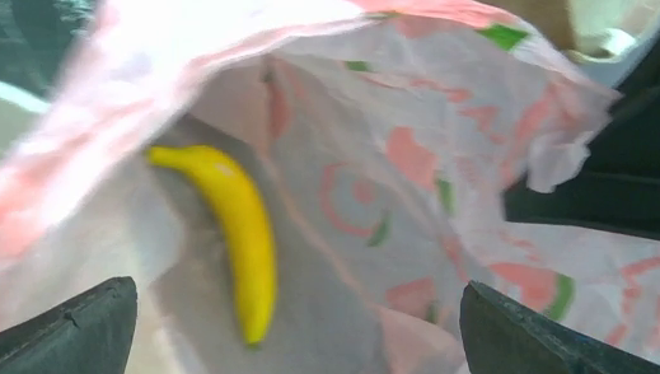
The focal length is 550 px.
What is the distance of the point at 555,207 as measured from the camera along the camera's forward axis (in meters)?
0.23

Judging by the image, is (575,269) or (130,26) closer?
(130,26)

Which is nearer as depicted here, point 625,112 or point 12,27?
point 625,112

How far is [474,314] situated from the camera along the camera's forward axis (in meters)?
0.14

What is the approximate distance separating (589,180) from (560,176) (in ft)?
0.04

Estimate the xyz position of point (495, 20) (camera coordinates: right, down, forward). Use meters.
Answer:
(0.050, -0.051, 0.174)

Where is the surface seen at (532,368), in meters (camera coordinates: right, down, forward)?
(0.038, 0.034, 0.102)

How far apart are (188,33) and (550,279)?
0.21 meters

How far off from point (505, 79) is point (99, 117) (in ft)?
0.50

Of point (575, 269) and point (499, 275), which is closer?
point (575, 269)

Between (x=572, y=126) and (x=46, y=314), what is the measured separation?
0.19 meters

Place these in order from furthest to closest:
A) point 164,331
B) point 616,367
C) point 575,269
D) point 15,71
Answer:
point 15,71
point 164,331
point 575,269
point 616,367

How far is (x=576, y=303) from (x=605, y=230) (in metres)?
0.05

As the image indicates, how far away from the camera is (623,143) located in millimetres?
203

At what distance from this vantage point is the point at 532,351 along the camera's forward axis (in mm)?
102

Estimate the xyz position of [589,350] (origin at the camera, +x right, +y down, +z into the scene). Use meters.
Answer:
(0.045, 0.029, 0.096)

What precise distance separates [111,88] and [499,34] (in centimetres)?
12.0

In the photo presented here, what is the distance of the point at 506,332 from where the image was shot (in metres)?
0.12

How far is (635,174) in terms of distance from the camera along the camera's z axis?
20.6cm

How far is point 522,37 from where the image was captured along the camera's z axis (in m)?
0.18

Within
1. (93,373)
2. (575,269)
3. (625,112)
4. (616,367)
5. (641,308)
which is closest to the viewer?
(616,367)

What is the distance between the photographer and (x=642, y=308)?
0.751 feet

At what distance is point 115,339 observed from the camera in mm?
130
